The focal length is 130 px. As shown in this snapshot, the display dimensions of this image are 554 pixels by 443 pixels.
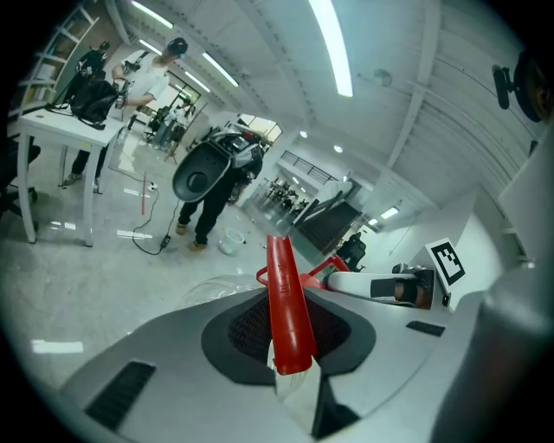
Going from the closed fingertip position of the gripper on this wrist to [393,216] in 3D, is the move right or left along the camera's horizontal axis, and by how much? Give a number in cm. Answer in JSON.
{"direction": "right", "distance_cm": 407.2}

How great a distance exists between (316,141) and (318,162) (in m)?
1.515

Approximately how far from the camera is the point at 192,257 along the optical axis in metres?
1.129

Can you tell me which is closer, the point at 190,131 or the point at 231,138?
the point at 231,138

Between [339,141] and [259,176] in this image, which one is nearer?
[339,141]

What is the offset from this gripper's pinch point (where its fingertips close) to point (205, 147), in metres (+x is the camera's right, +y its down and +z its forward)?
(-0.566, -0.578, 0.680)

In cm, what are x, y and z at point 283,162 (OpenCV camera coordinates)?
(1.1, -475.5, 1016.4)

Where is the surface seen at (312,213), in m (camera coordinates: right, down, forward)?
(1.162, -0.288, 5.224)

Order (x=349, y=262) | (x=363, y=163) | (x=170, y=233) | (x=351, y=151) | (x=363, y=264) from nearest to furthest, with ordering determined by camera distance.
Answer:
(x=170, y=233), (x=351, y=151), (x=349, y=262), (x=363, y=264), (x=363, y=163)

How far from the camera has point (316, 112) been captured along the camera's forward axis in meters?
2.391

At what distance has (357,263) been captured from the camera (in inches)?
113.78

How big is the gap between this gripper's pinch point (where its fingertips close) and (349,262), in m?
3.501

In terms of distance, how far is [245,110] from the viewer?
4292 mm

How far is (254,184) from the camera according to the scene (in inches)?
134.67

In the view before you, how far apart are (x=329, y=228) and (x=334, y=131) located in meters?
3.768

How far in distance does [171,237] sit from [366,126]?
10.985 ft

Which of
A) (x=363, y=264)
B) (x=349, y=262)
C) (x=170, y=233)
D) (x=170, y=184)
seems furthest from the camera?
(x=363, y=264)

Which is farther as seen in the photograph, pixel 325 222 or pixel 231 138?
pixel 325 222

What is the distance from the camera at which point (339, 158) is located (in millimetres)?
8176

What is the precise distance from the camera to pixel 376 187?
2.976 meters

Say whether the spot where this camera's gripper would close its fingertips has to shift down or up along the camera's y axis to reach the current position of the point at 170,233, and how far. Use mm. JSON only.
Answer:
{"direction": "down", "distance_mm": 83}

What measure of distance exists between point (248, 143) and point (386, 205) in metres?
4.734

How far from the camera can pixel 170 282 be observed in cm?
77.2

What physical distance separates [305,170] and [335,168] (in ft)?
6.962

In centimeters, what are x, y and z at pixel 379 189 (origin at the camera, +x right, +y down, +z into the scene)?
(253.1, -80.4, 295.9)

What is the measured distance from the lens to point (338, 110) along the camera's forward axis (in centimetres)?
193.4

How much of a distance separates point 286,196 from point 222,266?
7168mm
